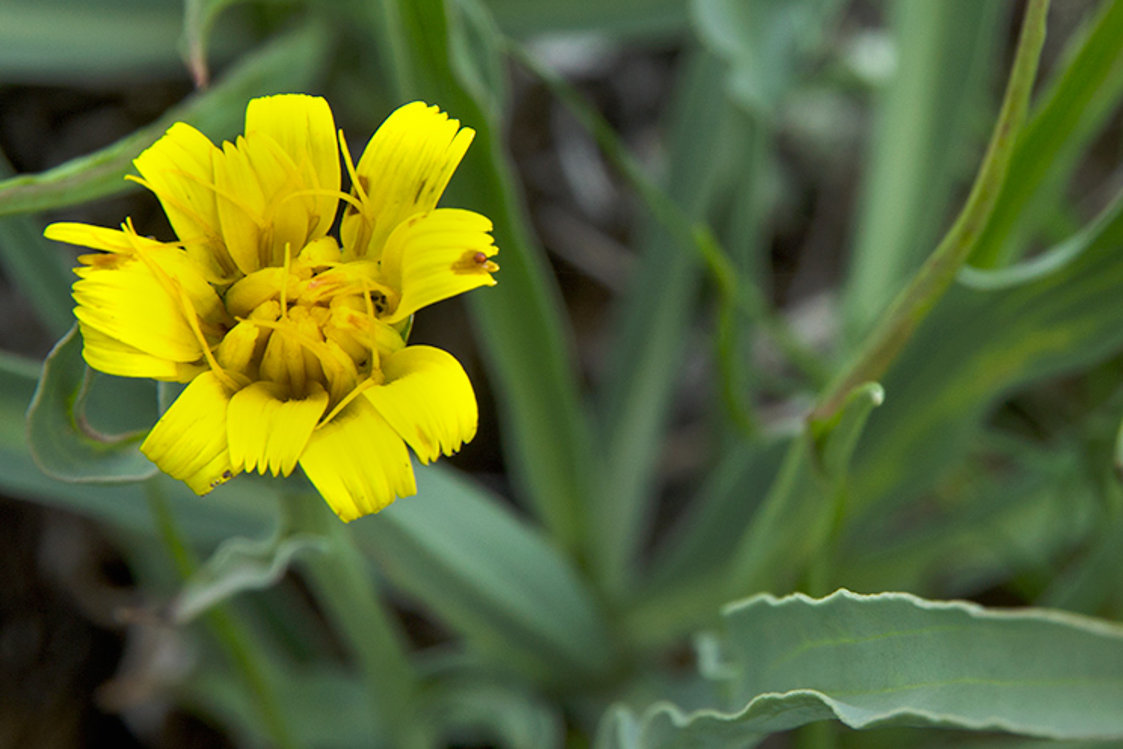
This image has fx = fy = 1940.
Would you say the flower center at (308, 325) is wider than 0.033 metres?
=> nope
